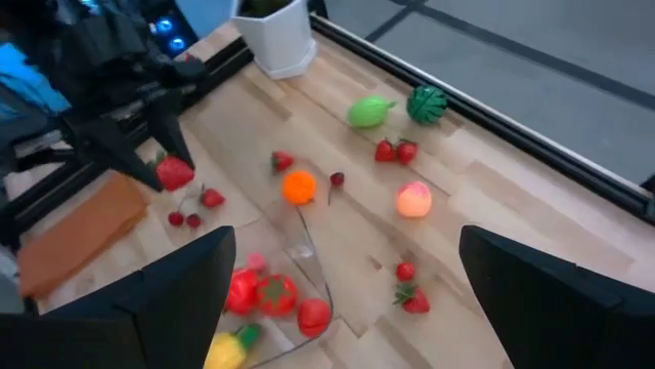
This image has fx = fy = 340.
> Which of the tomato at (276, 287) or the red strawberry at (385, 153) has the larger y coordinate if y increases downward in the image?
the tomato
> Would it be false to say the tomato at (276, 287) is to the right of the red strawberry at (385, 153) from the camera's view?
yes
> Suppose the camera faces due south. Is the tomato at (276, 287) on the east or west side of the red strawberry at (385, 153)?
east
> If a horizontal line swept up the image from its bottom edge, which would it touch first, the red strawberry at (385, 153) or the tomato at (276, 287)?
the tomato
